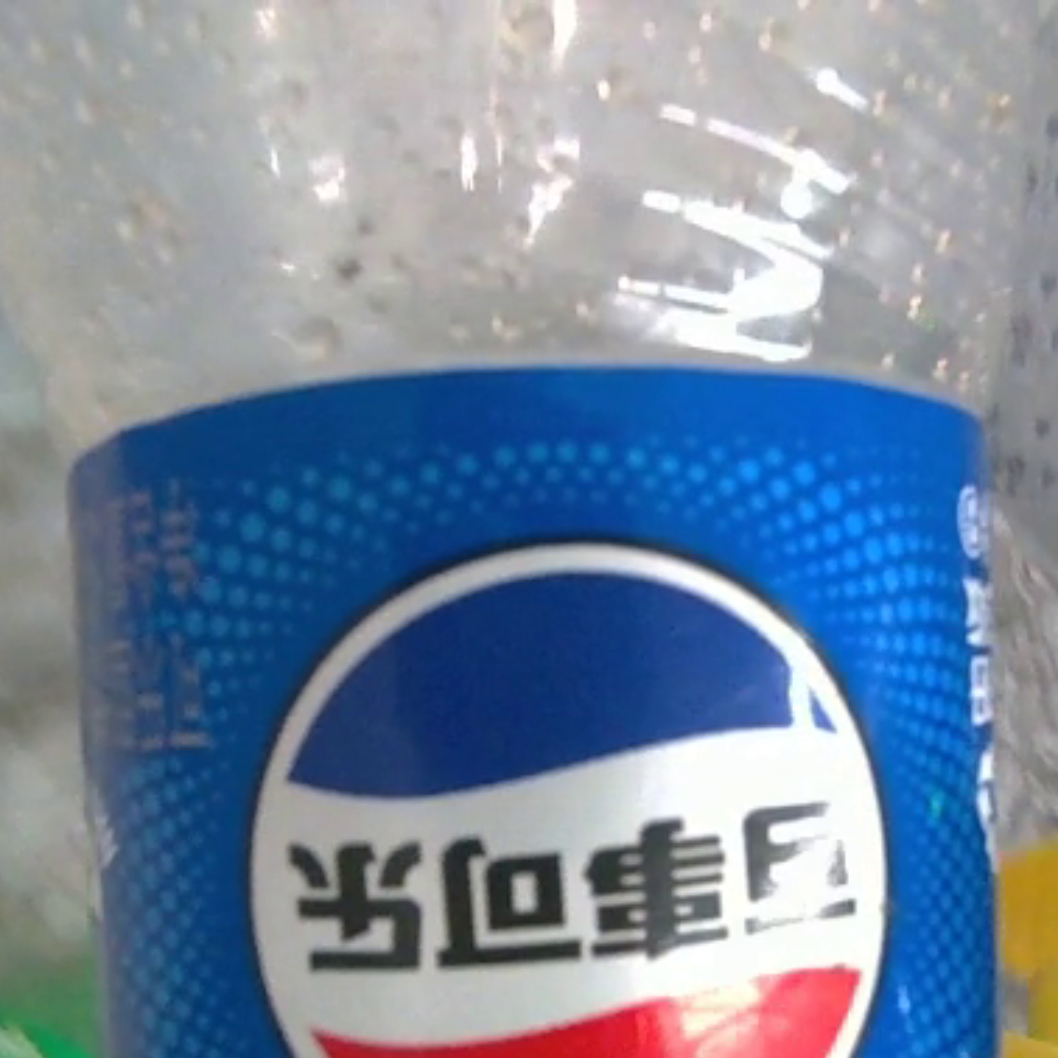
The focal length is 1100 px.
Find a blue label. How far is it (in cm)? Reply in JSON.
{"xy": [538, 706], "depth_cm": 5.0}
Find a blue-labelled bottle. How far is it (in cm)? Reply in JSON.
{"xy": [426, 785], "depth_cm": 5.0}
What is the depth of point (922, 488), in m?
0.059
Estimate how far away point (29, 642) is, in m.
0.370
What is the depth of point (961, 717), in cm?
6.1
